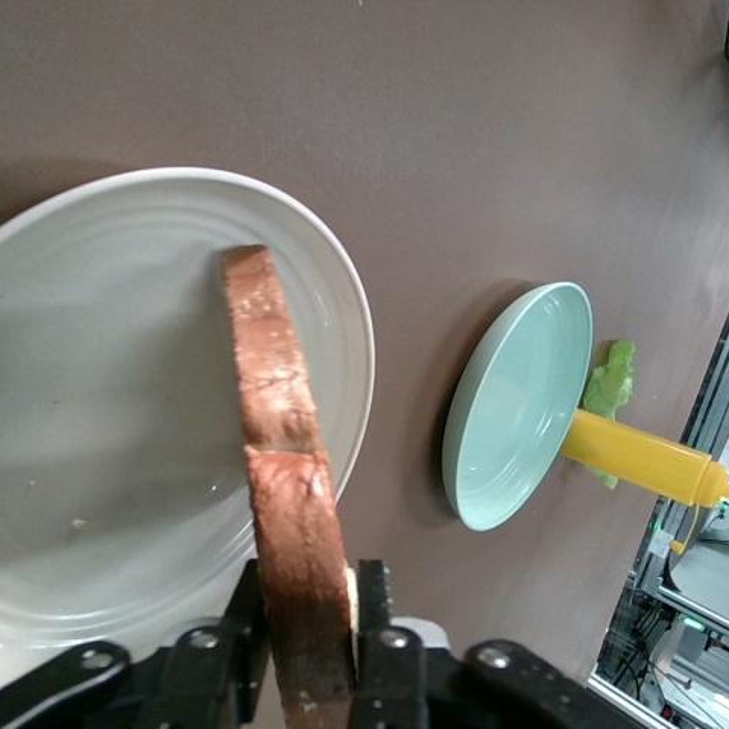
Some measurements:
The side-to-side move that centers the gripper on the plate near x=61, y=457 is 89mm left.
The alignment correction needed for the slice near x=281, y=441 in the gripper frame is 8mm left and 46mm up.
The along-axis distance from the fingertips to the plate near x=61, y=457 works out to 38mm.
In my own camera frame, to point at the plate near x=61, y=457 I have to go up.
